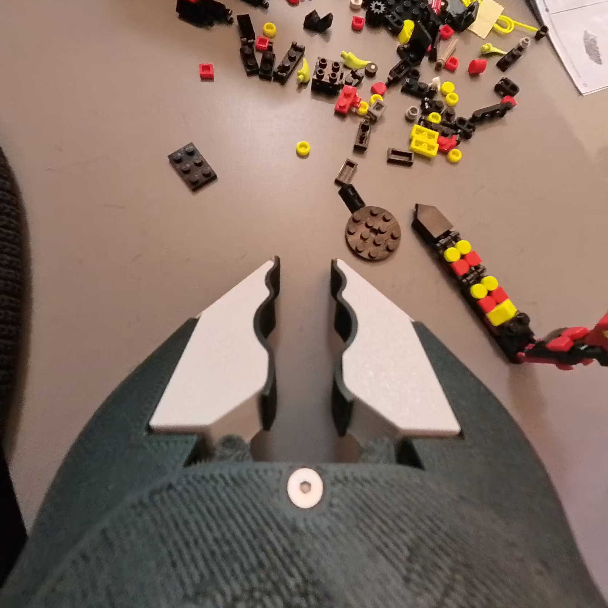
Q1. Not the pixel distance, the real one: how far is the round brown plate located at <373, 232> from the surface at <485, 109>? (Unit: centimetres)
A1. 11.0 cm

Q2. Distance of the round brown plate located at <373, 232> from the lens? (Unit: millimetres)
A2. 163 mm

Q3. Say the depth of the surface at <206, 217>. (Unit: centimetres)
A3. 15.8 cm

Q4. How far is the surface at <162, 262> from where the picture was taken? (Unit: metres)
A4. 0.153 m

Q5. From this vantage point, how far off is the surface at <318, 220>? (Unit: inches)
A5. 6.4 in

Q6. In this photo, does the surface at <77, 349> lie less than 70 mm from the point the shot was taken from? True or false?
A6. false

